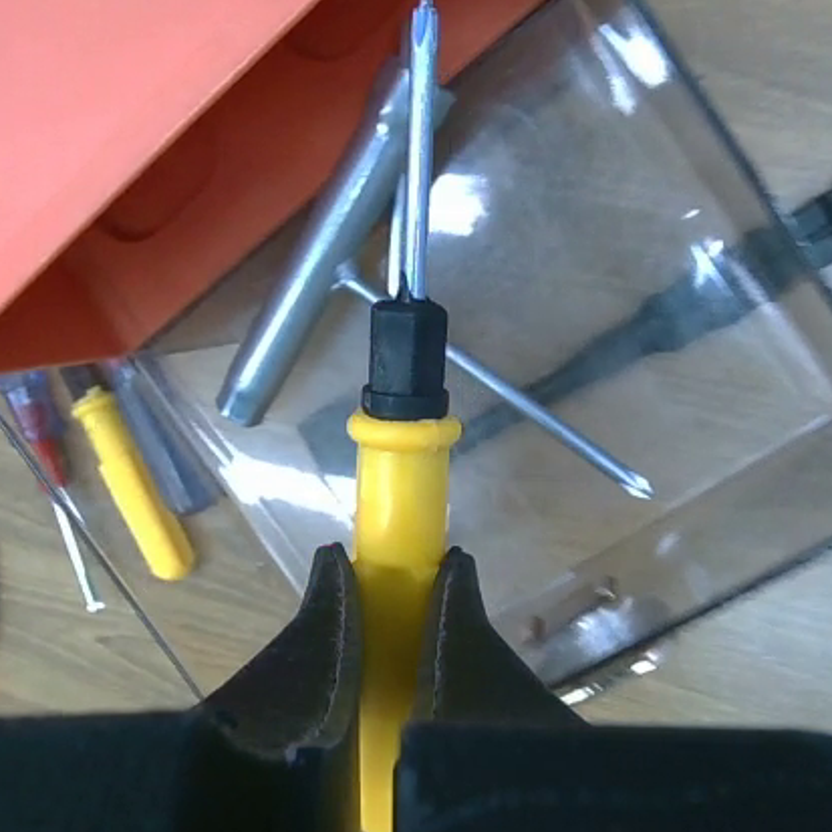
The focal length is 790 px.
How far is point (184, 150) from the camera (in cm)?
21.6
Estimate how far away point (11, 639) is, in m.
0.377
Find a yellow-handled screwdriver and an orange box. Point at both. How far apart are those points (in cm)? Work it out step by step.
Yellow-handled screwdriver: at (403, 432), depth ≈ 12.2 cm
Orange box: at (33, 162), depth ≈ 15.6 cm
Gap in the image plane ≈ 9.4 cm
Depth gap = 15.6 − 12.2 = 3.4 cm
Distance = √(gap in the image plane² + depth gap²) = √(9.4² + 3.4²) = 10.0 cm
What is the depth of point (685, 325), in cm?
26.8
